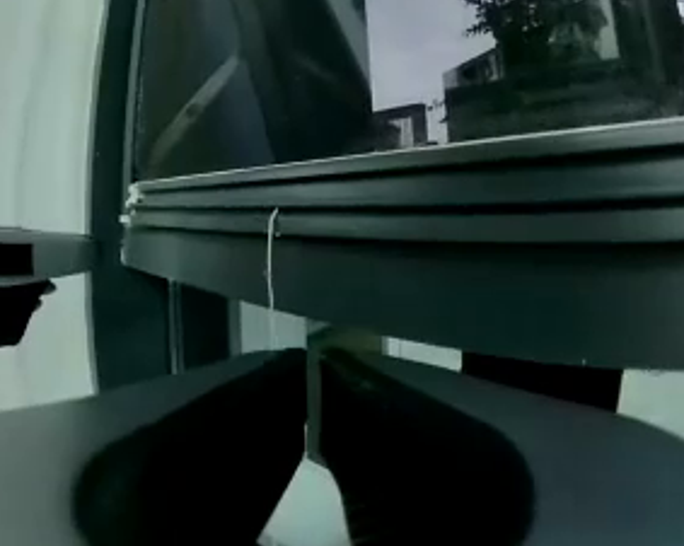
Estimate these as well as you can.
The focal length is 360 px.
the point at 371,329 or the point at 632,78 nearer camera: the point at 632,78
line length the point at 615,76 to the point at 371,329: 0.217 m
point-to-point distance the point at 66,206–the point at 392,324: 0.508 m
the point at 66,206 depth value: 0.459 m
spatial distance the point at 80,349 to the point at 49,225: 0.201 m
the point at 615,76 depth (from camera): 0.155 m
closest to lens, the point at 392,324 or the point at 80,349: the point at 392,324
